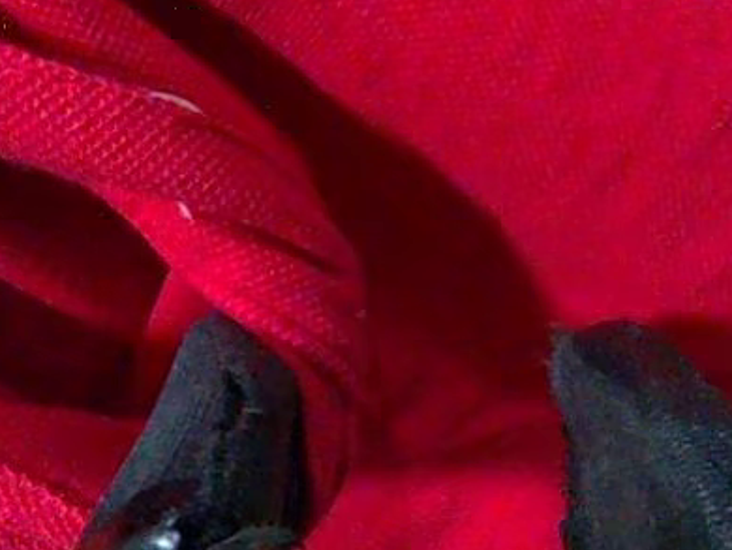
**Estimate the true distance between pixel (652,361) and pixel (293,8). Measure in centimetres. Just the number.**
5.7

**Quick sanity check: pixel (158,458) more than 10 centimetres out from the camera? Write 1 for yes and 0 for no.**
0

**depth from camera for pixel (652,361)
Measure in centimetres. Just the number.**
8.0

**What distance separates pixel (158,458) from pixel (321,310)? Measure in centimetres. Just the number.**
2.3

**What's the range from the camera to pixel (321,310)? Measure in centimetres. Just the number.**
8.1

